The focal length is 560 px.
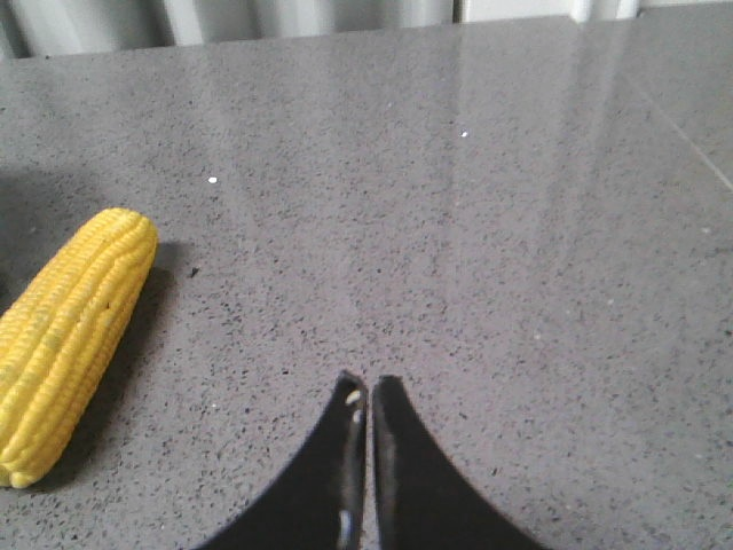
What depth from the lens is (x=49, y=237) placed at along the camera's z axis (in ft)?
1.199

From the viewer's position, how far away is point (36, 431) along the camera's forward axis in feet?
0.750

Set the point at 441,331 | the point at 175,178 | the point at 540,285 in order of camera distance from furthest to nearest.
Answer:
the point at 175,178 > the point at 540,285 > the point at 441,331

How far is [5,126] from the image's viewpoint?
474 millimetres

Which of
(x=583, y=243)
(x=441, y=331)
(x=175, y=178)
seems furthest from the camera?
(x=175, y=178)

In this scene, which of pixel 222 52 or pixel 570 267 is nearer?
pixel 570 267

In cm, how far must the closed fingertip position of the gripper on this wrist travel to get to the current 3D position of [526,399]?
16.8

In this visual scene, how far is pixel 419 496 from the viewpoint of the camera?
2.87 inches

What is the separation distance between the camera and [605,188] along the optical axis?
1.255 feet

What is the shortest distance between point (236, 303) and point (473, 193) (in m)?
0.176

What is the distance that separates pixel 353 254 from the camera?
0.343 m

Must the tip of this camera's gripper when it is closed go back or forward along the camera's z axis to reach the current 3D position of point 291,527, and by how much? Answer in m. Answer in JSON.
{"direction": "back", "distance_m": 0.051}

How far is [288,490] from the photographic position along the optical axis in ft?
0.246

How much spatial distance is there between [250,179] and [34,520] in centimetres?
24.6

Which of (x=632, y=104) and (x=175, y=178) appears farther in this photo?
(x=632, y=104)

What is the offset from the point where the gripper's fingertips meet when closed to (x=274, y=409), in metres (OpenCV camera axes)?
(-0.047, 0.038, 0.149)

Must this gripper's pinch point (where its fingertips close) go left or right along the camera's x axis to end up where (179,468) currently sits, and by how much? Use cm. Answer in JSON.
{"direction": "left", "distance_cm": 8.5}

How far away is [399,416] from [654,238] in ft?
0.992

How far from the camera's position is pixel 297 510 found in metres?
0.070

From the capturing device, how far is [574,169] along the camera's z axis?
401 millimetres

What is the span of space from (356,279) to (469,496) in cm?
25.6

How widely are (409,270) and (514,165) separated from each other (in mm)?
135

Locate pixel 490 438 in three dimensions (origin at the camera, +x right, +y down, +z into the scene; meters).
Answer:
(0.053, 0.078, 0.252)

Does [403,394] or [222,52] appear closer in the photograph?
[403,394]

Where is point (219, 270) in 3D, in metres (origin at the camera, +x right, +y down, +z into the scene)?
(-0.091, 0.005, 0.337)

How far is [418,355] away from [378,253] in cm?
8.0

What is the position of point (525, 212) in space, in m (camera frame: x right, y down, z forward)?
(0.101, -0.033, 0.367)
